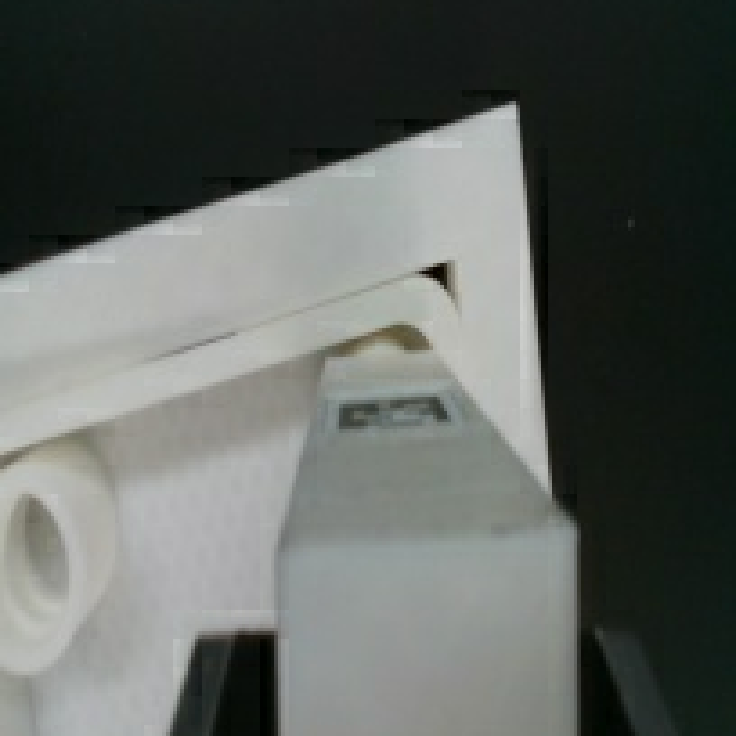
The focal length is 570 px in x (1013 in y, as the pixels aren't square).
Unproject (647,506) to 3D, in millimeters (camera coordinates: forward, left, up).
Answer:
(190, -94, -26)

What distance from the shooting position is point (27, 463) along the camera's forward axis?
0.542 feet

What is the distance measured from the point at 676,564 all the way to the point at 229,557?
0.150 metres

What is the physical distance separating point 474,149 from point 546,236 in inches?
1.58

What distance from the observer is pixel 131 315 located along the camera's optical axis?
0.532ft

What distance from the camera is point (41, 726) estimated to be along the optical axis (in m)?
0.193

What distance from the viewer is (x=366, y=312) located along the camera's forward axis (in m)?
0.161

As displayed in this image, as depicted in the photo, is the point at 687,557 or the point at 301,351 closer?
the point at 301,351

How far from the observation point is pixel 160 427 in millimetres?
187

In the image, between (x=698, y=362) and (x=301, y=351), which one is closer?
(x=301, y=351)

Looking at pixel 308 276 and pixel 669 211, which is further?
pixel 669 211

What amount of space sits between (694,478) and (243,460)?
15.0 centimetres

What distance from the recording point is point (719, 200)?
0.183m

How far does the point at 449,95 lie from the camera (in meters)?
0.183

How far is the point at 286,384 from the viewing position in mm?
186

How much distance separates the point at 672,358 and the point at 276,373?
0.429 feet

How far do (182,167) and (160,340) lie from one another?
0.127 feet

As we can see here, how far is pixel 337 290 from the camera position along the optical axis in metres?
0.162

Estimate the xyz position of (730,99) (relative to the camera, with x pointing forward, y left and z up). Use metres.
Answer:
(0.181, -0.117, 0.049)

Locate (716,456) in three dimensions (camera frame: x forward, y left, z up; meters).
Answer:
(0.189, -0.116, -0.017)
